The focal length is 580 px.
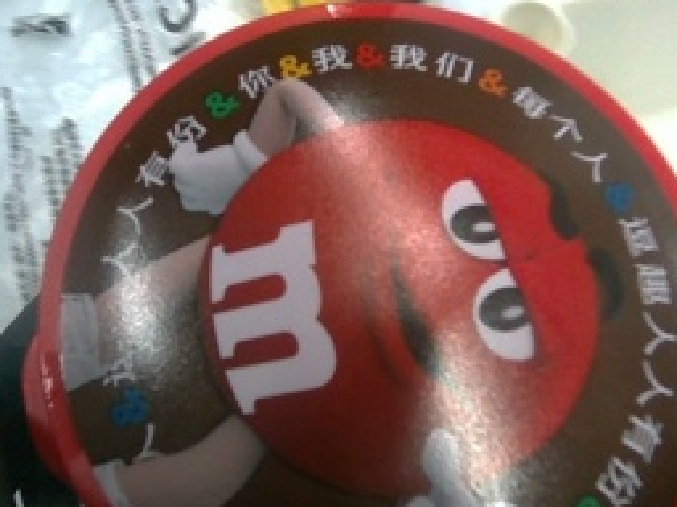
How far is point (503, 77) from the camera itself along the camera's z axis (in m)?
0.055

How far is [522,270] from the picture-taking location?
0.049m

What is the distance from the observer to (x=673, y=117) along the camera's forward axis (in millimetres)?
223

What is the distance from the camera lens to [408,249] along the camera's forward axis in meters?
0.048

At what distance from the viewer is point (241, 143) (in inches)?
1.99

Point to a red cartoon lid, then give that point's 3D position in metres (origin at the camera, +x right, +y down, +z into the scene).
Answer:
[390,304], at (0.004, 0.004, 0.047)

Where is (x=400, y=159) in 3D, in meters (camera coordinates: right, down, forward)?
(0.005, -0.008, 0.051)

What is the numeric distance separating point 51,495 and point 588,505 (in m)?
0.045

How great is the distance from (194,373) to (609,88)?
18.1 centimetres

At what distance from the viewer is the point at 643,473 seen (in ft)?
0.156

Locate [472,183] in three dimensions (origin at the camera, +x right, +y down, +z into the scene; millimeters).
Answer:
(11, -6, 51)

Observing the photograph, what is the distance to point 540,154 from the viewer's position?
0.173ft

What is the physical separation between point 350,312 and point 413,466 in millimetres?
13

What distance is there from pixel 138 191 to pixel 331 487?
29 millimetres

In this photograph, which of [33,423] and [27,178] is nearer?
[33,423]

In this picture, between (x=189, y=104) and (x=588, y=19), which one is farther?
(x=588, y=19)

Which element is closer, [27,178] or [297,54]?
[297,54]

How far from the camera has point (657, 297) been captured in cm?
5.1
